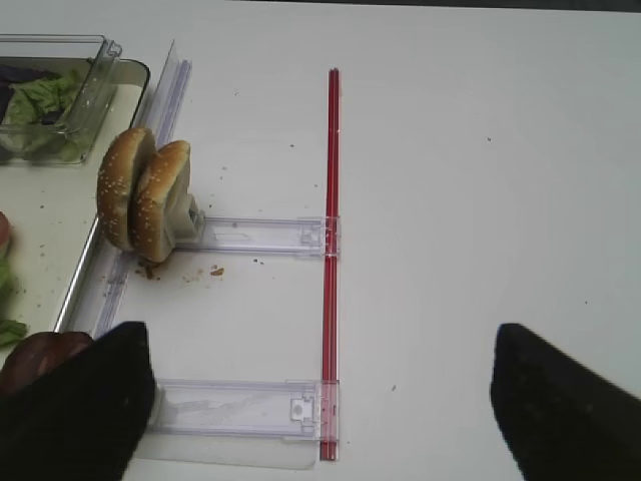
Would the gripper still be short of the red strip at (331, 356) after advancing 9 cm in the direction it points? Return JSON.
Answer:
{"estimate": true}
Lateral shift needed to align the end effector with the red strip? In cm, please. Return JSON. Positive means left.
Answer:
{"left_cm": -0.7}
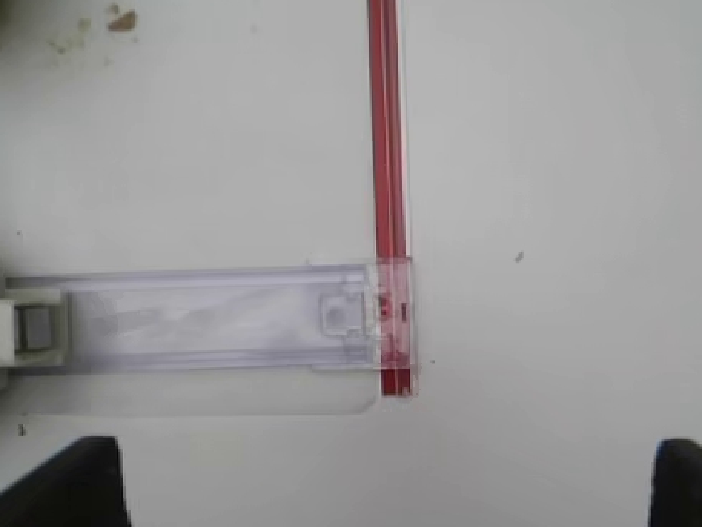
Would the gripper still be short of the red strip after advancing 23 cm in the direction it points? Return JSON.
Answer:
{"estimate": false}
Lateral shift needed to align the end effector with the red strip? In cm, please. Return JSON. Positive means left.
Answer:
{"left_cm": 0.1}
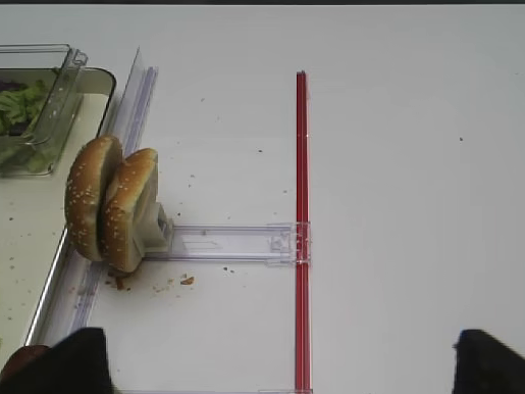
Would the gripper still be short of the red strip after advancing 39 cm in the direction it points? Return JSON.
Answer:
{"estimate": false}
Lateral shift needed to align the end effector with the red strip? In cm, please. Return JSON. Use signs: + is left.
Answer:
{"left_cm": -1.6}
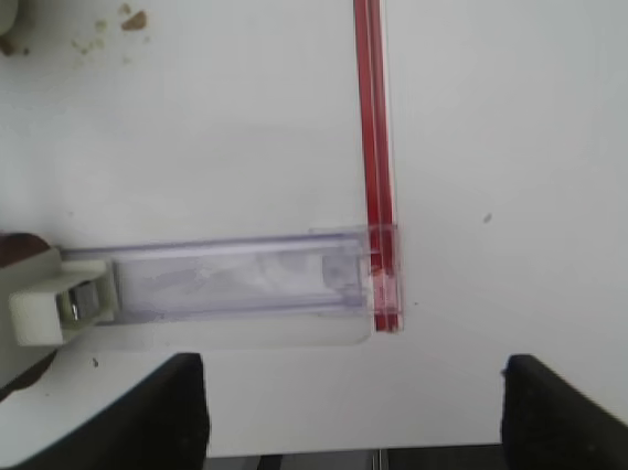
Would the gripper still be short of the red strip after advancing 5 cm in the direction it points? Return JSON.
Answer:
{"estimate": true}
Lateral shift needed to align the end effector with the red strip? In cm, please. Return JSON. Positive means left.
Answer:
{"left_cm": -0.6}
